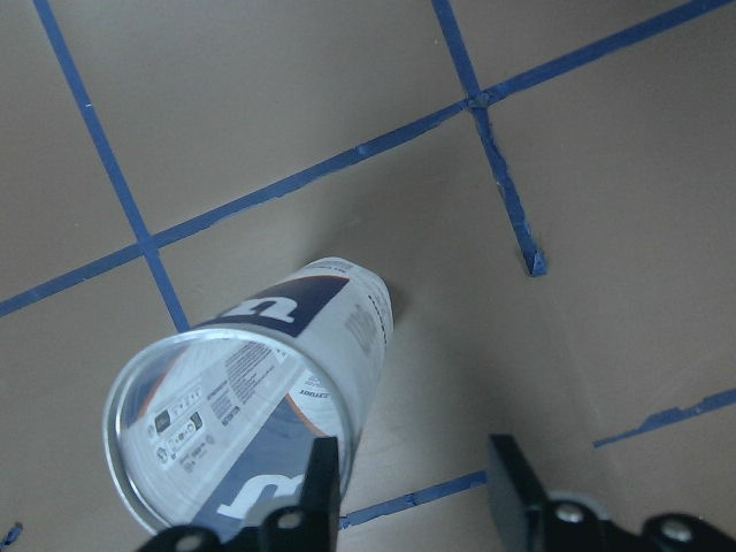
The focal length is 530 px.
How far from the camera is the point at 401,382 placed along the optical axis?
14.61 inches

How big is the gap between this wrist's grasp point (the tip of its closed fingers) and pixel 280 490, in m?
0.067

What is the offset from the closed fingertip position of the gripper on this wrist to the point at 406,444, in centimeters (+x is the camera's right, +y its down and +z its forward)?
(1.2, 6.2, 21.7)

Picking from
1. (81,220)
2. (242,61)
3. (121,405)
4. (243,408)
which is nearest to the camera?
(121,405)

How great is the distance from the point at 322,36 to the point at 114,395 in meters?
0.264

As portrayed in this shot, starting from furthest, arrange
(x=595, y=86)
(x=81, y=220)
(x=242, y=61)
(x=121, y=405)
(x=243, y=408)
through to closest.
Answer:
(x=81, y=220)
(x=242, y=61)
(x=595, y=86)
(x=243, y=408)
(x=121, y=405)

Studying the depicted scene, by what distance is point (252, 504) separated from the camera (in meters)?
0.194

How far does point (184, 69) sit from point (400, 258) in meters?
0.193

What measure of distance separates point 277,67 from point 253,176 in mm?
73

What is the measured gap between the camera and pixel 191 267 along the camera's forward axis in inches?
14.83

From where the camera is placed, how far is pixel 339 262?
353 millimetres

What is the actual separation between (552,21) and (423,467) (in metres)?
0.307

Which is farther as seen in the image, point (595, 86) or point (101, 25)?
point (101, 25)

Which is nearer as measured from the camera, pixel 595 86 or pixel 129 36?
pixel 595 86

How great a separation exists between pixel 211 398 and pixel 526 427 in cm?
23.3

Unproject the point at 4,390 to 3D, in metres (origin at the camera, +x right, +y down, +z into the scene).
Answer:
(-0.285, 0.089, 0.408)

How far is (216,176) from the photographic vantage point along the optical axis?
365 millimetres

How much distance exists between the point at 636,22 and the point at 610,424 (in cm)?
25.7

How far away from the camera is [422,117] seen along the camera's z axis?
0.344 meters

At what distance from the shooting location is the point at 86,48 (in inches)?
14.24

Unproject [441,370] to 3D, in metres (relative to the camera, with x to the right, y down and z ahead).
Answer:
(0.047, 0.066, 0.367)

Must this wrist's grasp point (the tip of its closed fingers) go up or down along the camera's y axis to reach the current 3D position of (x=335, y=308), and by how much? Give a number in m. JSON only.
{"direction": "up", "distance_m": 0.044}

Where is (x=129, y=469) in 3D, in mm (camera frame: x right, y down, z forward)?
(-80, 64, 174)

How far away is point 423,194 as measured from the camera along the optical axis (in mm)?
351

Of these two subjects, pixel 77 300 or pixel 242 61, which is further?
pixel 77 300

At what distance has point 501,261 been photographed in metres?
0.351

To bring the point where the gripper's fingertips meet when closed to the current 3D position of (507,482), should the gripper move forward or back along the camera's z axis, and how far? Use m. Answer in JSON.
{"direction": "back", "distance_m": 0.027}
